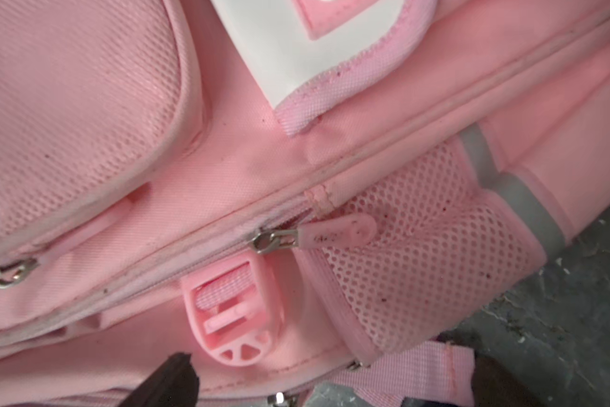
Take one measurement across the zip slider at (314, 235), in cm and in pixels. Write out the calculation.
True span ≈ 4.8 cm
Edges: (250, 245), (376, 226)
Span in the image = √((376 − 250)² + (245 − 226)²) = 127 px
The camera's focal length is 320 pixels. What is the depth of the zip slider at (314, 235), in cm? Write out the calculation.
Depth = focal length × true span ÷ span in the image = 320 × 4.8 ÷ 127 = 12.1 cm
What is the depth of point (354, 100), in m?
0.111
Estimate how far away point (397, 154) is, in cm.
11.8
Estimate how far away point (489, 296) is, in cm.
12.8
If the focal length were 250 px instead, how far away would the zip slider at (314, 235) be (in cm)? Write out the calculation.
Depth = focal length × true span ÷ span in the image = 250 × 4.8 ÷ 127 = 9.4 cm
